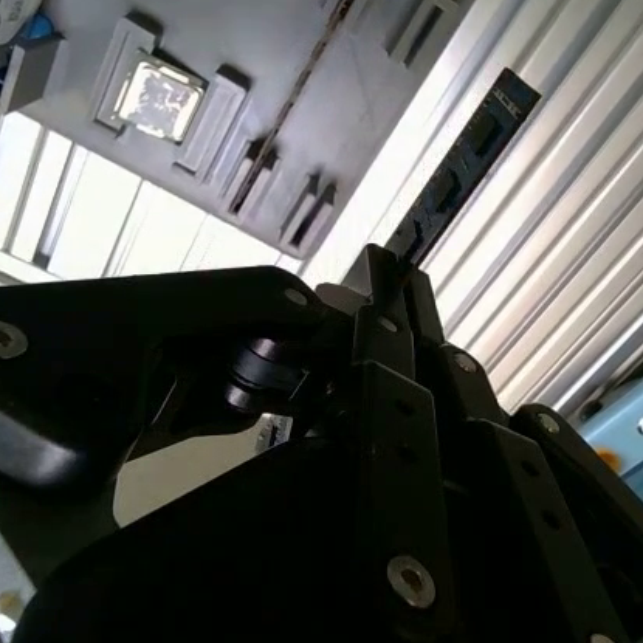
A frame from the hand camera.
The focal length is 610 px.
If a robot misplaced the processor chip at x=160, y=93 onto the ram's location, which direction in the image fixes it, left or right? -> Left
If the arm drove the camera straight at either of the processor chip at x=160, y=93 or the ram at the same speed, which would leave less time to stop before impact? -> The ram
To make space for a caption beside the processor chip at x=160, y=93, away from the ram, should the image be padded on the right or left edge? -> Left
